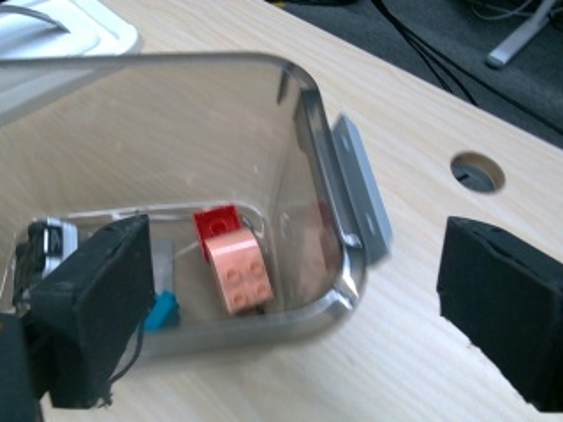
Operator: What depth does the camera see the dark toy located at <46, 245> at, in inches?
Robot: It's roughly 8.7 inches from the lens.
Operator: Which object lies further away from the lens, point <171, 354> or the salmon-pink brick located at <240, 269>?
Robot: My answer is the salmon-pink brick located at <240, 269>.
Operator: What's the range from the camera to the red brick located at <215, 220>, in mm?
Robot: The camera is 278 millimeters from the red brick located at <215, 220>.
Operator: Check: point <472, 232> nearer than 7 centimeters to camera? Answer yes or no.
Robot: no
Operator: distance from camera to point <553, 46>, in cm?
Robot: Roughly 163.5 centimeters.
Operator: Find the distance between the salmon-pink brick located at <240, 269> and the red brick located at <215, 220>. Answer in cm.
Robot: It comes to 4.8 centimeters.
